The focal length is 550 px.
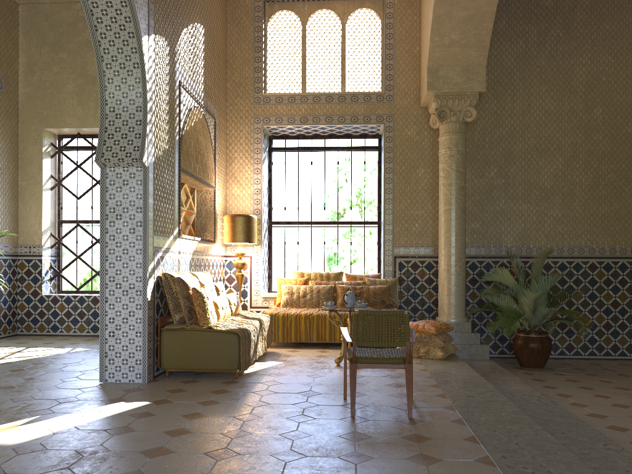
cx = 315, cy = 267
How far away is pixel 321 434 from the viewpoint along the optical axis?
5502 mm

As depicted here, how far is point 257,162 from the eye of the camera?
41.8ft

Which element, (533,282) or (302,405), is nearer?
(302,405)

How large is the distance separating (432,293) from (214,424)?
7.74 m

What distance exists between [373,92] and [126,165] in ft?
22.2

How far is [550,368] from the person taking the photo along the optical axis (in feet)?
36.6

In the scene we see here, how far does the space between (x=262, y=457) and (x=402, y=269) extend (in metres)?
8.27

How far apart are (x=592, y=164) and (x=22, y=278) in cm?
1354

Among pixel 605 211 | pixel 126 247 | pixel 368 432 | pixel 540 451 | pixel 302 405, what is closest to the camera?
pixel 540 451

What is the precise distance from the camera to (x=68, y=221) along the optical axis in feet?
44.9

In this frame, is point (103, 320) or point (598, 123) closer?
point (103, 320)

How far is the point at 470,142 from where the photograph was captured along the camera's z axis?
12.4 meters

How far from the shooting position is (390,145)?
12555 millimetres

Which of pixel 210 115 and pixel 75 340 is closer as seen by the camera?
pixel 210 115

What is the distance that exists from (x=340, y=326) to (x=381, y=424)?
354 centimetres

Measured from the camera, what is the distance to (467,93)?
37.5 feet

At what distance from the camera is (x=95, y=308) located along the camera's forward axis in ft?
42.7

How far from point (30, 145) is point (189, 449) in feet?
35.8

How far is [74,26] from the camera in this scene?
13050 mm

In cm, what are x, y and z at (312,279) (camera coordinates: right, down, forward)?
(-8, 28, 1237)

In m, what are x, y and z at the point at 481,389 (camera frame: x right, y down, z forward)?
(2.30, 1.69, 7.61)

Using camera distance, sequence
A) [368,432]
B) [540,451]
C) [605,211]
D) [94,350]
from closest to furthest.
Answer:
[540,451] < [368,432] < [94,350] < [605,211]

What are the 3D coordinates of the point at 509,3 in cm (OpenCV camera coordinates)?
(439, -599, 1239)
